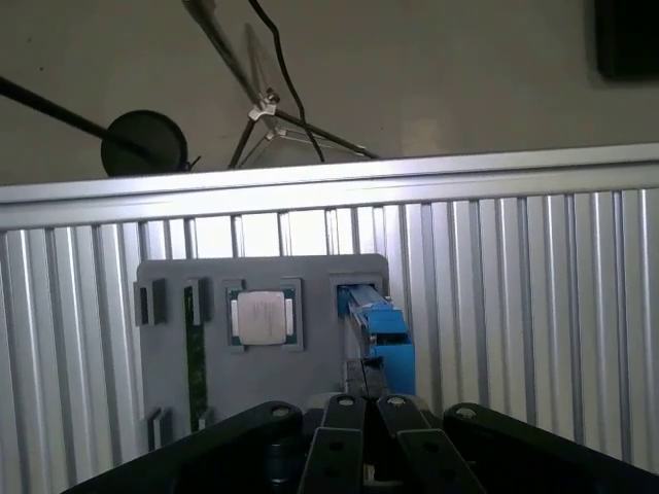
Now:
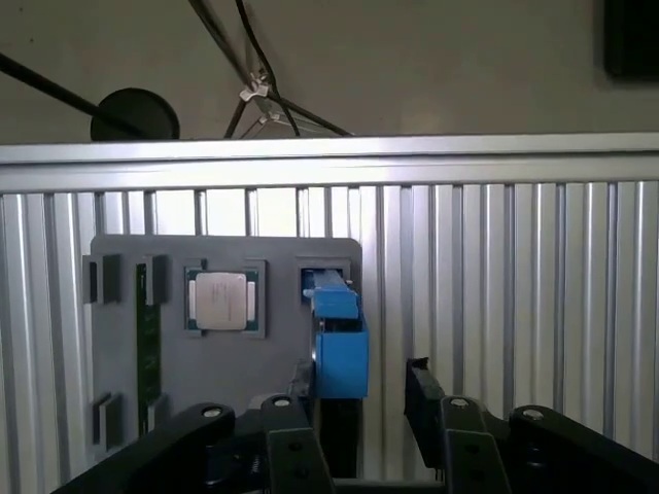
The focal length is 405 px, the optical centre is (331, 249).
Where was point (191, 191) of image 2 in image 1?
[227, 217]
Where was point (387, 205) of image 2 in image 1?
[409, 221]
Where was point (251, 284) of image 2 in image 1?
[289, 301]
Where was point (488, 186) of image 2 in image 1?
[502, 200]
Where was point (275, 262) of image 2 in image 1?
[310, 280]
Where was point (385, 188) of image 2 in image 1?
[407, 206]
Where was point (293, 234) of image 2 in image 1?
[324, 252]
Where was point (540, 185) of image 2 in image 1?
[549, 197]
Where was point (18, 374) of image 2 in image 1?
[73, 393]
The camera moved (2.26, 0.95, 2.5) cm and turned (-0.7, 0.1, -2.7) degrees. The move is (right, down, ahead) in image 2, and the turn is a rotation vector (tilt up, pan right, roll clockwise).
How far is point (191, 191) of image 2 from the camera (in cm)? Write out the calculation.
Match in image 1: (227, 217)
Lens distortion: small
With the camera's turn undone = (227, 217) rotated by (0.7, -0.1, 2.7) degrees = (228, 207)
Parallax in x = 228 − 191 = 37 px
Pixels from centre = 228 − 331 = -103 px
Depth = (focal length × move right − pixels from centre × move ahead) / parallax = (405 × 2.26 − (-103) × 2.5) / 37 = (915.3 − (-257.5)) / 37 = 1172.8 / 37 = 31.7 cm
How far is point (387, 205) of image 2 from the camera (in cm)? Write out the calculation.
Match in image 1: (409, 221)
Lens distortion: small
With the camera's turn undone = (409, 221) rotated by (0.7, -0.1, 2.7) degrees = (410, 220)
Parallax in x = 410 − 387 = 23 px
Pixels from centre = 410 − 331 = 79 px
Depth = (focal length × move right − pixels from centre × move ahead) / parallax = (405 × 2.26 − 79 × 2.5) / 23 = (915.3 − 197.5) / 23 = 717.8 / 23 = 31.2 cm
